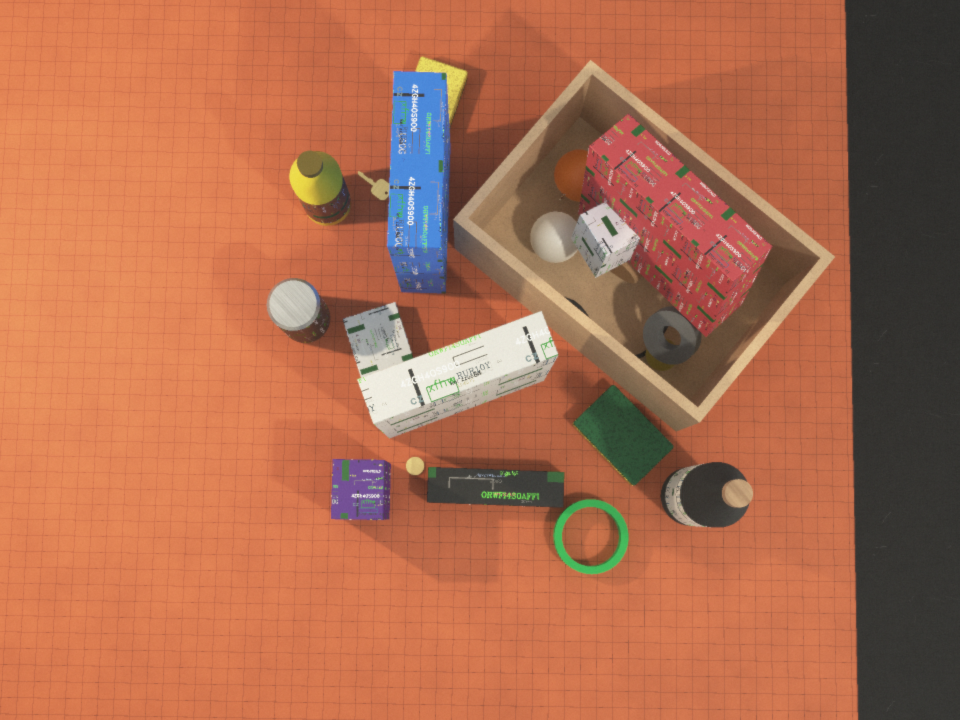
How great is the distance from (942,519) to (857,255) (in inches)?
20.34

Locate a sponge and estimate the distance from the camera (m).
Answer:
[623,435], 1.619 m

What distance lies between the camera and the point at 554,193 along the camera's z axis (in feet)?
5.51

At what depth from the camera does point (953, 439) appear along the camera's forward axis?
2336 mm

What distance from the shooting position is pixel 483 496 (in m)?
1.59

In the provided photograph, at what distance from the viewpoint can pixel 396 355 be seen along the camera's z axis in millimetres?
1625

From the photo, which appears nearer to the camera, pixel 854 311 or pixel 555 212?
pixel 555 212

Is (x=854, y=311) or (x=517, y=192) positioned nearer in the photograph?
(x=517, y=192)

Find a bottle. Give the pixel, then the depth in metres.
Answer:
(320, 187), 1.521 metres

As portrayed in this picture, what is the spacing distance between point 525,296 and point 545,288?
0.338ft

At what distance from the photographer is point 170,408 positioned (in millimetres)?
1643

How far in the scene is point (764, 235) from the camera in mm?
1571

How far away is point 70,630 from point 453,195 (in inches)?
29.69

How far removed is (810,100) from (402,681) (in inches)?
37.24

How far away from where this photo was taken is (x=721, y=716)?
160.2 cm

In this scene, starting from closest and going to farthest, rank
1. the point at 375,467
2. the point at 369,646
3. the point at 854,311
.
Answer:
1. the point at 375,467
2. the point at 369,646
3. the point at 854,311

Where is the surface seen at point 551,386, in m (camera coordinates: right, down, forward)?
(0.094, 0.035, 1.650)

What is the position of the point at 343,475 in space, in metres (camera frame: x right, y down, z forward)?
(-0.165, 0.139, 1.510)

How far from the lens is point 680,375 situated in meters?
1.65
